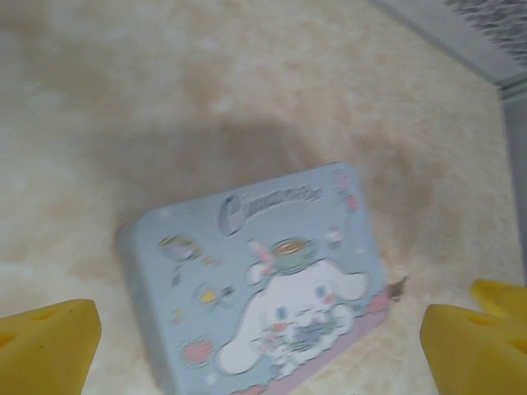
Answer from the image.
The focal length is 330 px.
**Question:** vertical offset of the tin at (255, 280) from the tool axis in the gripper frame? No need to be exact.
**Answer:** down: 6cm

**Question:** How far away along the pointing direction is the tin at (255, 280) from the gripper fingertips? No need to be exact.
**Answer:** 8cm

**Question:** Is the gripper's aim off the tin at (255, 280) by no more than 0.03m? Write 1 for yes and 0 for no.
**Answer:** 0

